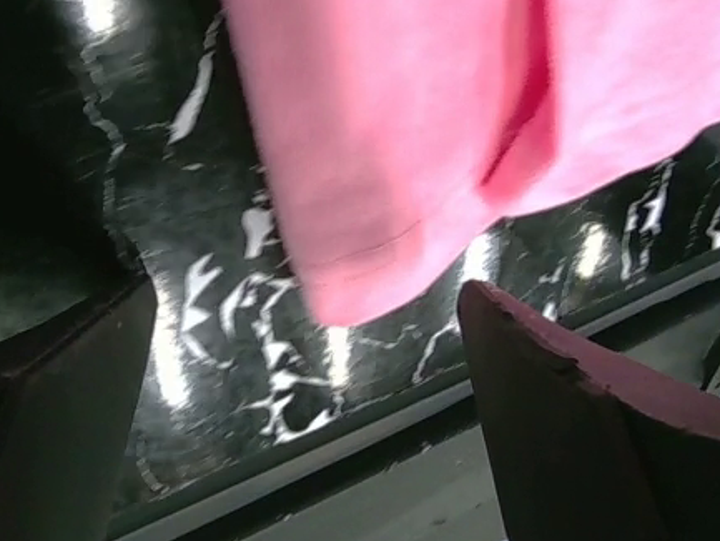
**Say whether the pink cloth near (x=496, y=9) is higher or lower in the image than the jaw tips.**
The pink cloth near (x=496, y=9) is higher in the image.

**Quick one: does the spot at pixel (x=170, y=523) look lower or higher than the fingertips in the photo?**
In the photo, the spot at pixel (x=170, y=523) appears lower than the fingertips.

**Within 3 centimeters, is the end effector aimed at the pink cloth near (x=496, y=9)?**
no

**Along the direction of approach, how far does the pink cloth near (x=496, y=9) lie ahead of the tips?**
The axial distance from the jaws to the pink cloth near (x=496, y=9) is 1.9 inches.

